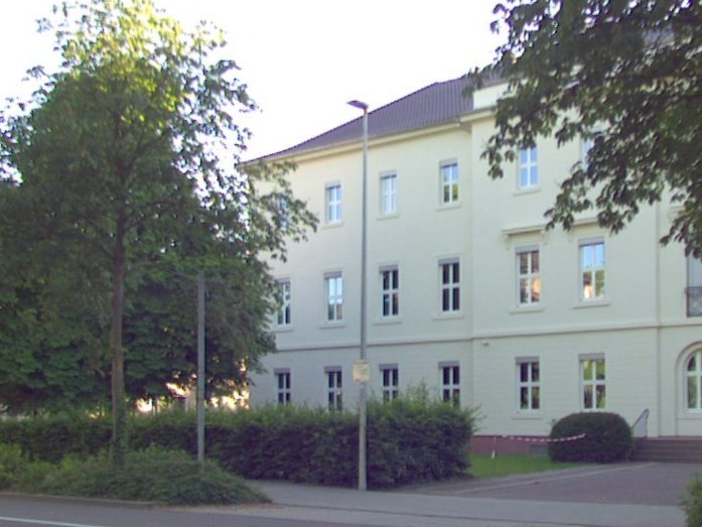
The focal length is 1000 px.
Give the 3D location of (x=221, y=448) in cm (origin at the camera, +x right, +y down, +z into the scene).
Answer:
(-328, 455, 2495)

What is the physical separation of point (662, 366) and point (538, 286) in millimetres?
5601

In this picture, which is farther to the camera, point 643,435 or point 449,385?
point 449,385

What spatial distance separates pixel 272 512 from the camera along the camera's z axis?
17697 mm

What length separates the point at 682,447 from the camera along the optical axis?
102ft

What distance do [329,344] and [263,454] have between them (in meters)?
20.2

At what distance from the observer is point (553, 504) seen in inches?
767

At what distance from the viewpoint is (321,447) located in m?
22.9

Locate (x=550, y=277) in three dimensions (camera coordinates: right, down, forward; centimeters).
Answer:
(736, 53, 3736)

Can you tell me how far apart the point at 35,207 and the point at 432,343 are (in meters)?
24.0

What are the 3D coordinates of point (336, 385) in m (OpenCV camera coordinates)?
(-0.62, 5.22, 43.96)

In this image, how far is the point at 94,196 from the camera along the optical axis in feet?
63.1

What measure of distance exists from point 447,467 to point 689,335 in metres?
13.4

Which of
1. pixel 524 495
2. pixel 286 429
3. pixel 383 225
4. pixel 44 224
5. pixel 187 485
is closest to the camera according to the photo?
pixel 187 485

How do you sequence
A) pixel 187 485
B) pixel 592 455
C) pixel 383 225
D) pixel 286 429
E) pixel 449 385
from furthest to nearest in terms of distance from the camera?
pixel 449 385, pixel 383 225, pixel 592 455, pixel 286 429, pixel 187 485

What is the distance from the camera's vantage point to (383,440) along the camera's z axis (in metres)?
22.2

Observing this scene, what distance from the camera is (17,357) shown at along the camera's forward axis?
32.2 metres

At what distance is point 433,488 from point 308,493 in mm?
3244

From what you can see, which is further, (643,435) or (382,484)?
(643,435)

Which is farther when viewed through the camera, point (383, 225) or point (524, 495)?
point (383, 225)

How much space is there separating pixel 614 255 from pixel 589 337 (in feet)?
9.61

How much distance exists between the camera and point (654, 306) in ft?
114

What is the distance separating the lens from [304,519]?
53.1 ft
